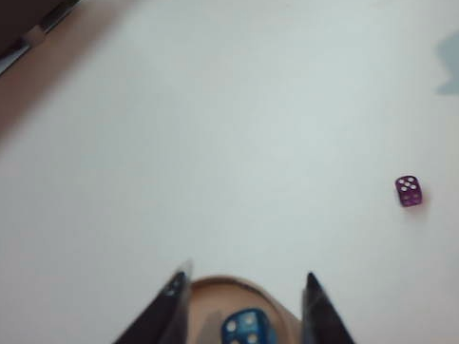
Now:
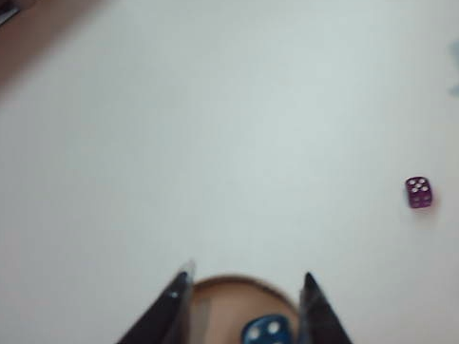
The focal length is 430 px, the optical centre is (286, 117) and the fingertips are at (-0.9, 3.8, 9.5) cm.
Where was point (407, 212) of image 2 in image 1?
[398, 210]
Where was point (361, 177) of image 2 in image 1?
[354, 179]
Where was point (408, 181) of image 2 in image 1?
[397, 180]
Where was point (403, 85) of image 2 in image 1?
[391, 87]
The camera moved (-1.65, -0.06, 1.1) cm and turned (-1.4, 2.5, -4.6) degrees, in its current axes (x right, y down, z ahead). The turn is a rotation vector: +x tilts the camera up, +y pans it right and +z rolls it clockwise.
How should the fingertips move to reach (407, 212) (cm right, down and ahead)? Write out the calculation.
Same point in image 1: (398, 210)
Lens distortion: small
Corrected for the turn = (398, 210) rotated by (1.4, -2.5, 4.6) degrees = (370, 206)
Disparity in x = 370 − 407 = -37 px
Pixels from centre = 370 − 286 = 84 px
Depth = (focal length × move right − pixels from centre × move ahead) ÷ disparity = (430 × (-1.65) − 84 × 1.1) ÷ (-37) = (-709.5 − 92.4) ÷ (-37) = -801.9 ÷ (-37) = 21.7 cm
Right of the camera = (x − centre x) × depth ÷ focal length = (407 − 286) × 21.7 ÷ 430 = 6.1 cm
Down from the camera = (y − centre y) × depth ÷ focal length = (212 − 117) × 21.7 ÷ 430 = 4.8 cm
Offset = (right, down, depth) − fingertips = (6.1, 4.8, 21.7) − (-0.9, 3.8, 9.5) = (7.0, 1.0, 12.2) cm
Between the fingers? no
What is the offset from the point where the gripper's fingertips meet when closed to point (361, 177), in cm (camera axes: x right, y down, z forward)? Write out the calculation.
Same point in image 1: (354, 179)
Lens distortion: small
Corrected for the turn = (354, 179) rotated by (1.4, -2.5, 4.6) degrees = (330, 172)
Disparity in x = 330 − 361 = -31 px
Pixels from centre = 330 − 286 = 44 px
Depth = (focal length × move right − pixels from centre × move ahead) ÷ disparity = (430 × (-1.65) − 44 × 1.1) ÷ (-31) = (-709.5 − 48.4) ÷ (-31) = -757.9 ÷ (-31) = 24.4 cm
Right of the camera = (x − centre x) × depth ÷ focal length = (361 − 286) × 24.4 ÷ 430 = 4.3 cm
Down from the camera = (y − centre y) × depth ÷ focal length = (177 − 117) × 24.4 ÷ 430 = 3.4 cm
Offset = (right, down, depth) − fingertips = (4.3, 3.4, 24.4) − (-0.9, 3.8, 9.5) = (5.2, -0.4, 14.9) cm
Between the fingers? no
